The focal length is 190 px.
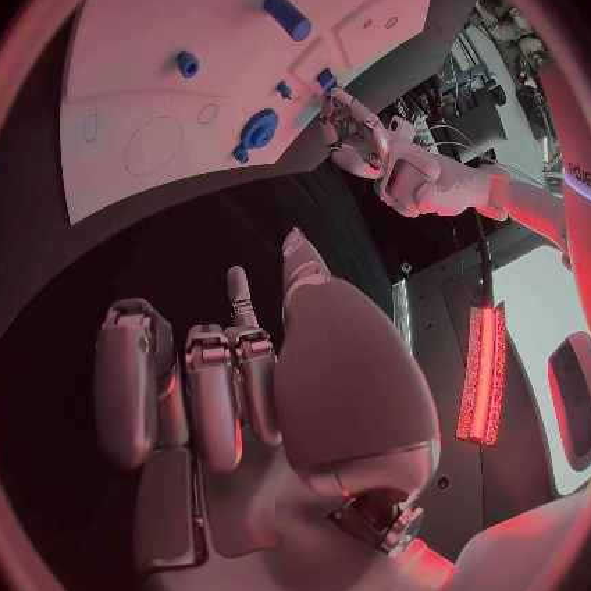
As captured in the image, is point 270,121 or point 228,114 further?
point 270,121

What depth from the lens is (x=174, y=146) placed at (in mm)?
153

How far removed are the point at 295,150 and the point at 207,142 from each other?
12.30 inches

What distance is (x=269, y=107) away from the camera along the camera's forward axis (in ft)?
0.687

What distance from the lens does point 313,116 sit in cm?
30.8

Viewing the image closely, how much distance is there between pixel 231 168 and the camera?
0.972 feet

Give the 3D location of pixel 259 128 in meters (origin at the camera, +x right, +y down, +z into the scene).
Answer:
(-0.049, -0.187, 0.221)

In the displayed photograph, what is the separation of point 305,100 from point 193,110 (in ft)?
0.623

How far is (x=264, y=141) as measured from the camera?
24.5 centimetres

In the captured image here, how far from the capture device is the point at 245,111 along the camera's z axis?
0.187 metres

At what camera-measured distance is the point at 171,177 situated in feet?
0.620

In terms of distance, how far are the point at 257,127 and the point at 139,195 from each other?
0.551ft

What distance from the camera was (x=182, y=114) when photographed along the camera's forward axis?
127mm

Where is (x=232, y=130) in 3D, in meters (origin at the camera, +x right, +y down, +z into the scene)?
(-0.080, -0.174, 0.203)

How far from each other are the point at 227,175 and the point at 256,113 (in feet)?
0.418

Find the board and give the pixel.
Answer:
(131,71)

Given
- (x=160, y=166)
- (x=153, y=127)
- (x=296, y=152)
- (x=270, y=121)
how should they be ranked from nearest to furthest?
(x=153, y=127) < (x=160, y=166) < (x=270, y=121) < (x=296, y=152)

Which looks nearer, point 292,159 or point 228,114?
point 228,114
